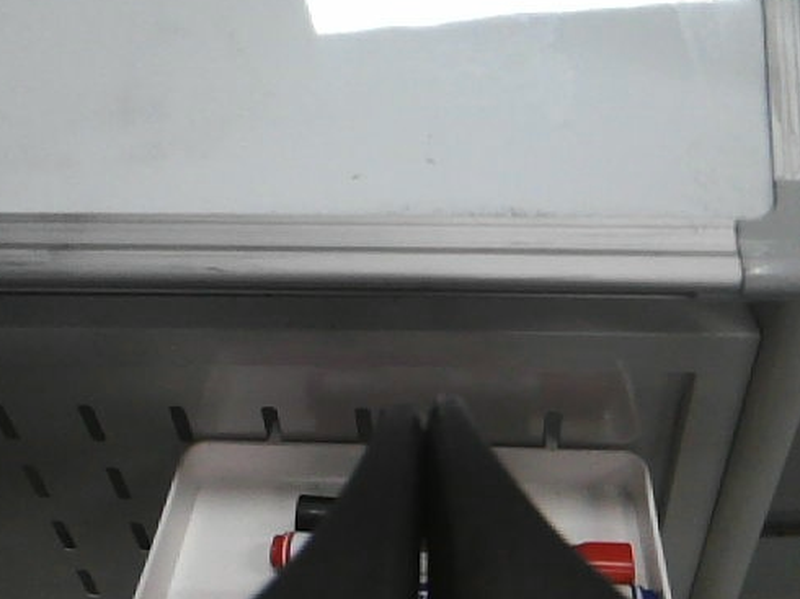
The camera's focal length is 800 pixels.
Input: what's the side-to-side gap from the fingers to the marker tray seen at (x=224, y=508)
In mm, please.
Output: 85 millimeters left
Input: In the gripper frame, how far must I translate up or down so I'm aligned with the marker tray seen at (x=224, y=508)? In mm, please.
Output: 156 millimeters down
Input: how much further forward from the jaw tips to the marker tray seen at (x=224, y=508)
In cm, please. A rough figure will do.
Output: 19 centimeters
